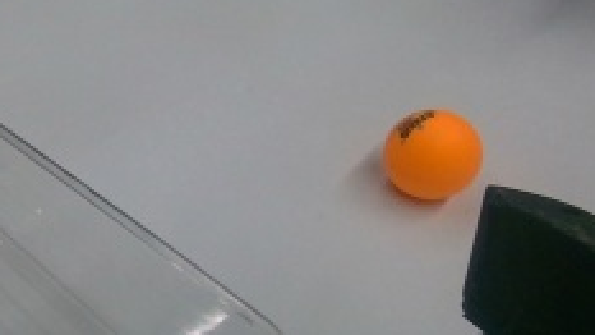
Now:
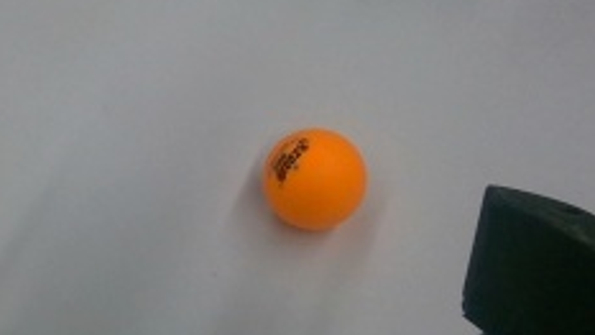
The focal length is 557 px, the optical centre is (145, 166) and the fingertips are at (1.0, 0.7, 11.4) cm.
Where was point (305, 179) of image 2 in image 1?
[424, 143]
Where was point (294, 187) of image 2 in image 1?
[413, 148]
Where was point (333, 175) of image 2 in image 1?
[450, 146]
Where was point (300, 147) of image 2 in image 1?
[426, 114]
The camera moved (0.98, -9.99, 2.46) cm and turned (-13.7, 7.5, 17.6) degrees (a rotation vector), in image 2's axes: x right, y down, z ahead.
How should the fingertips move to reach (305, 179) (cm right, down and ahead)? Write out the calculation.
In image 1: (424, 143)
Lens distortion: small
Corrected for the turn = (424, 143) rotated by (13.7, -7.5, -17.6) degrees = (311, -62)
Parallax in y = -62 - 179 = -241 px
Pixels from centre = -62 - 166 = -228 px
Depth = (focal length * move down - pixels from centre * move ahead) / parallax = (557 * (-9.99) - (-228) * 2.46) / (-241) = (-5564.43 - (-560.88)) / (-241) = -5003.55 / (-241) = 20.8 cm
Right of the camera = (x - centre x) * depth / focal length = (305 - 145) * 20.8 / 557 = 6.0 cm
Down from the camera = (y - centre y) * depth / focal length = (179 - 166) * 20.8 / 557 = 0.5 cm
Offset = (right, down, depth) - fingertips = (6.0, 0.5, 20.8) - (1.0, 0.7, 11.4) = (5.0, -0.2, 9.4) cm
Between the fingers? no
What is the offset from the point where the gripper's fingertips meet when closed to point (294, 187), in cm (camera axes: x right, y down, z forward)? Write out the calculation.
In image 1: (413, 148)
Lens distortion: small
Corrected for the turn = (413, 148) rotated by (13.7, -7.5, -17.6) degrees = (302, -53)
Parallax in y = -53 - 187 = -240 px
Pixels from centre = -53 - 166 = -219 px
Depth = (focal length * move down - pixels from centre * move ahead) / parallax = (557 * (-9.99) - (-219) * 2.46) / (-240) = (-5564.43 - (-538.74)) / (-240) = -5025.69 / (-240) = 20.9 cm
Right of the camera = (x - centre x) * depth / focal length = (294 - 145) * 20.9 / 557 = 5.6 cm
Down from the camera = (y - centre y) * depth / focal length = (187 - 166) * 20.9 / 557 = 0.8 cm
Offset = (right, down, depth) - fingertips = (5.6, 0.8, 20.9) - (1.0, 0.7, 11.4) = (4.6, 0.1, 9.5) cm
Between the fingers? no
